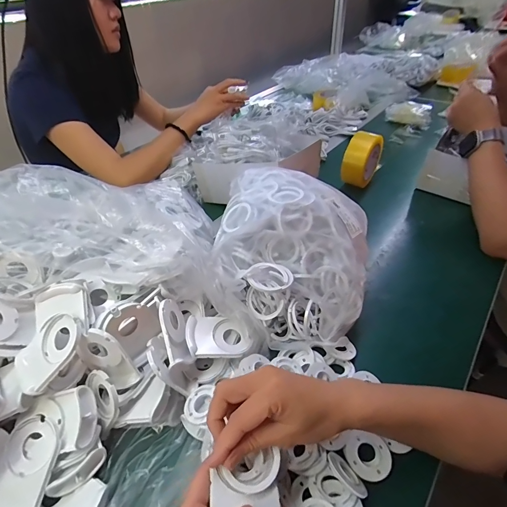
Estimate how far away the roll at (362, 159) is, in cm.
70.7
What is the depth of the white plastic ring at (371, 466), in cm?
33.0
